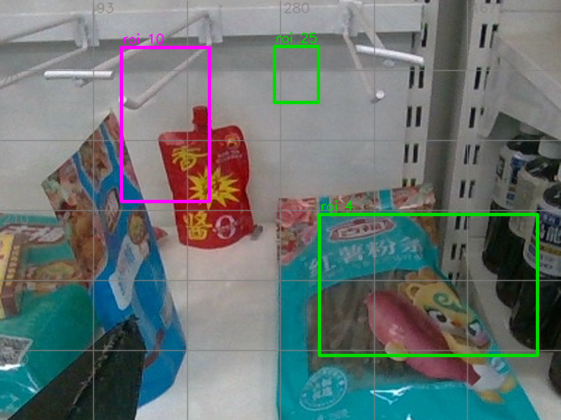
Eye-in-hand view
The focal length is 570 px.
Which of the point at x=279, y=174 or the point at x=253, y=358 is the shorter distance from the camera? The point at x=253, y=358
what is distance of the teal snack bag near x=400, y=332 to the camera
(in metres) 0.491 m
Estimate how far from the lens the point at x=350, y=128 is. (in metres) 0.707 m
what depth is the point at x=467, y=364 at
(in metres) 0.466 m
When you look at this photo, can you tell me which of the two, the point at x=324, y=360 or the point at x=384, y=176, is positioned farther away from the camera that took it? The point at x=384, y=176
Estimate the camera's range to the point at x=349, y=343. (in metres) 0.499 m
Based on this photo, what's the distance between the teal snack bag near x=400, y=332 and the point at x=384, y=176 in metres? 0.294 m
